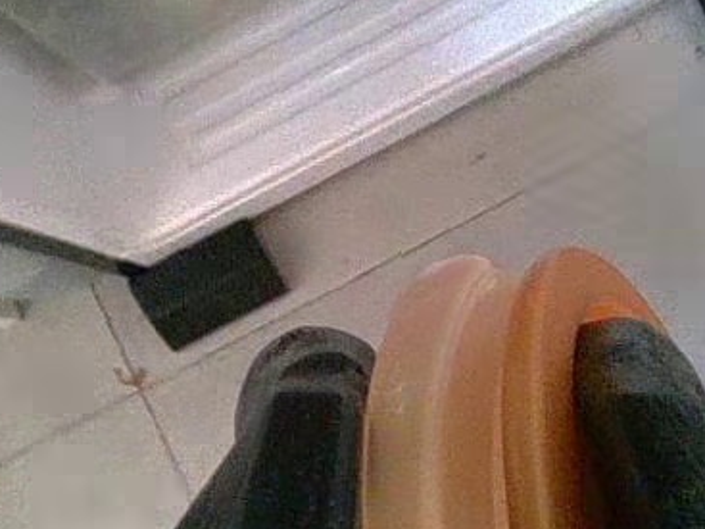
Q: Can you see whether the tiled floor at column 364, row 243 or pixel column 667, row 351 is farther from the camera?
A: the tiled floor at column 364, row 243
